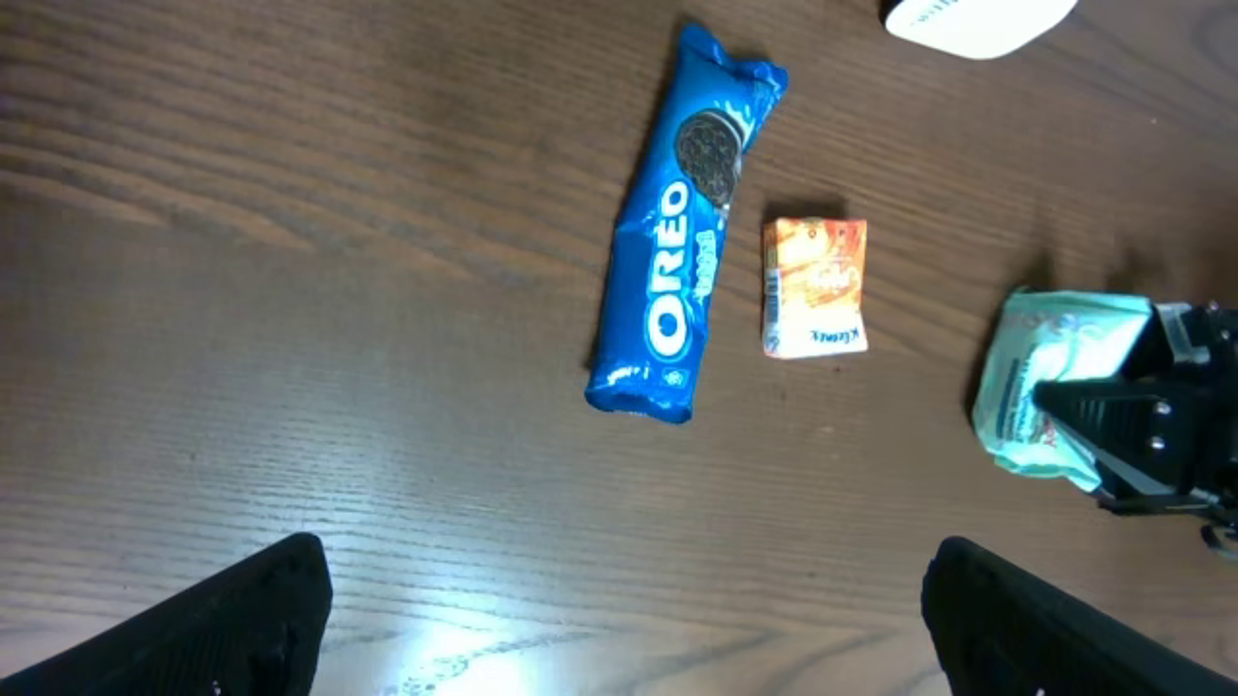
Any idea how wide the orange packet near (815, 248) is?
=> 5.2 cm, roughly.
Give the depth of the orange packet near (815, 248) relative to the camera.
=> About 33.1 cm.
